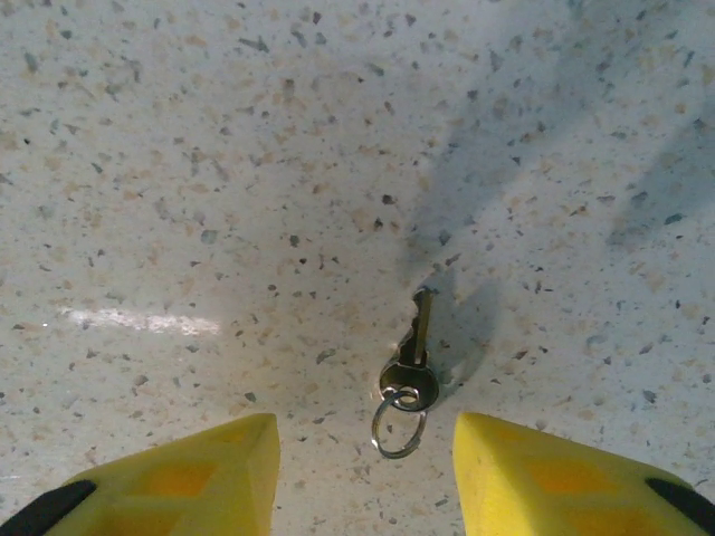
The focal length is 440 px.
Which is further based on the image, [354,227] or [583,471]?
[354,227]

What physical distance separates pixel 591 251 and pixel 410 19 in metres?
0.060

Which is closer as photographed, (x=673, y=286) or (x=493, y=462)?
(x=493, y=462)

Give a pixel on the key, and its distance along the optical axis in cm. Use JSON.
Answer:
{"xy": [411, 357], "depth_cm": 9.9}

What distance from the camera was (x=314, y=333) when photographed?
99mm

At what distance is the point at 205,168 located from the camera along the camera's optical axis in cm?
8.7

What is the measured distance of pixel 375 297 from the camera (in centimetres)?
9.7

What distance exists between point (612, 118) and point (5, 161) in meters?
0.121

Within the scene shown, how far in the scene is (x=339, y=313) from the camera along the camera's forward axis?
98 millimetres

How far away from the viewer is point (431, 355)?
10.1cm

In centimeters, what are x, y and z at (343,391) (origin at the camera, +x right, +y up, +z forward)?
(-0.4, -2.8, 10.4)

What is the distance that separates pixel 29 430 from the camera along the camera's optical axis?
0.353ft

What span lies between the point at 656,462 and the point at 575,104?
0.093 meters

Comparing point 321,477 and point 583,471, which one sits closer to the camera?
point 583,471

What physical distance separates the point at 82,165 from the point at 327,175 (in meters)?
0.049

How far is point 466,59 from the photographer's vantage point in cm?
8.1

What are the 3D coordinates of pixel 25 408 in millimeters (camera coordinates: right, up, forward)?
(-81, -33, 105)

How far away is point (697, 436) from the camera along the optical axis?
0.109 metres
